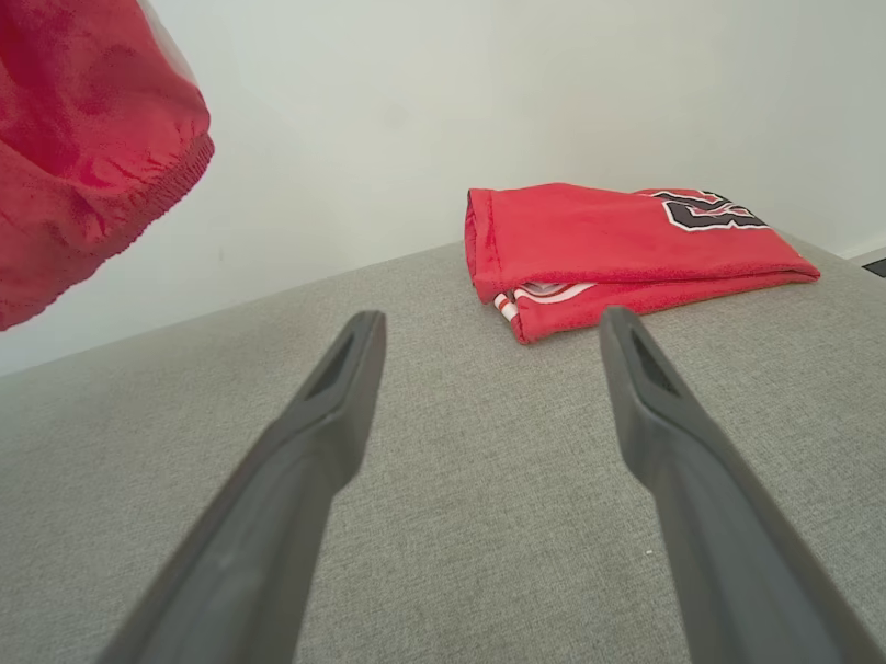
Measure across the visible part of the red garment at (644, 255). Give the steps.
Actual size ~ 21.5 cm
Endpoints: (469, 268), (787, 245)
Apparent size = sqrt((787 - 469)**2 + (268 - 245)**2) = 319 px
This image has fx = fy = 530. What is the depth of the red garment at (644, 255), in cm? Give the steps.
Distance = focal length * actual size / apparent size = 530 * 21.5 / 319 = 35.7 cm
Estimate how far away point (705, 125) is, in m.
0.688
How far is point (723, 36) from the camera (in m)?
0.645
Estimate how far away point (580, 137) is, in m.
0.655
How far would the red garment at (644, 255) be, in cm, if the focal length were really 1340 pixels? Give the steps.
Distance = focal length * actual size / apparent size = 1340 * 21.5 / 319 = 90.3 cm
